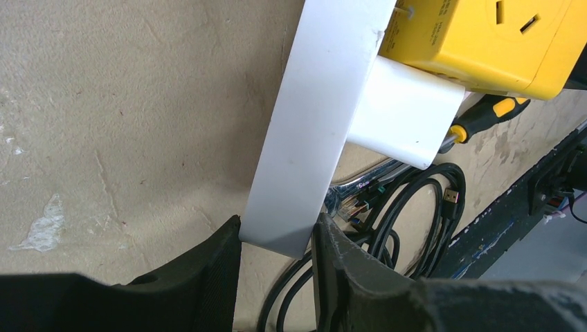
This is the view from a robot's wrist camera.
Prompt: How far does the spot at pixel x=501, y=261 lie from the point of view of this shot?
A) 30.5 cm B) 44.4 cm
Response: B)

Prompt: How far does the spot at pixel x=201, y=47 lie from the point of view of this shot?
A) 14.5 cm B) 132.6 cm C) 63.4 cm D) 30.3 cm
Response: A)

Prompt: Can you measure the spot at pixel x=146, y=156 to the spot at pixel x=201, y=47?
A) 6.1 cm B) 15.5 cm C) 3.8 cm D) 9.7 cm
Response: A)

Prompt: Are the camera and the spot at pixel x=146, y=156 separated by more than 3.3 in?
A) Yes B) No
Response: A)

